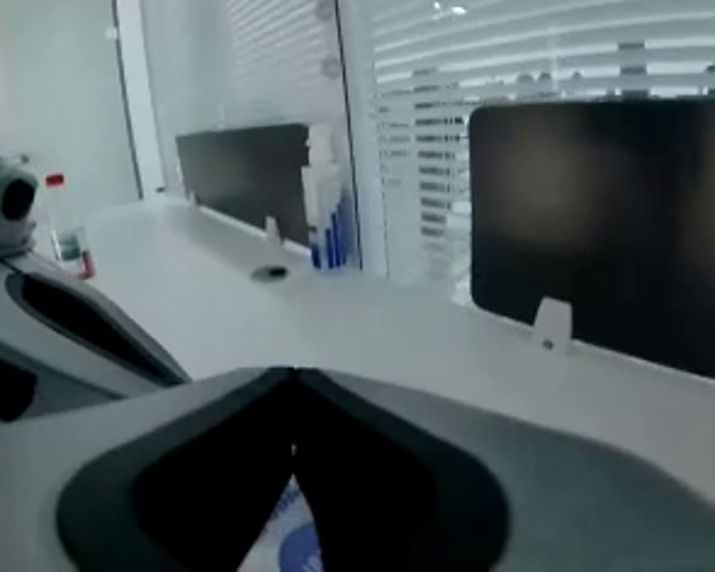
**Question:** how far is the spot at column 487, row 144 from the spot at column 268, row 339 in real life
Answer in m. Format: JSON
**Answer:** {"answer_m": 0.335}

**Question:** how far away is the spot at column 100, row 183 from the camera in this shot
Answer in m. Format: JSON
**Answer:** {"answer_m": 1.871}

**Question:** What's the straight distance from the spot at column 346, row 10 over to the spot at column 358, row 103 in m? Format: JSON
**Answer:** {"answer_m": 0.141}

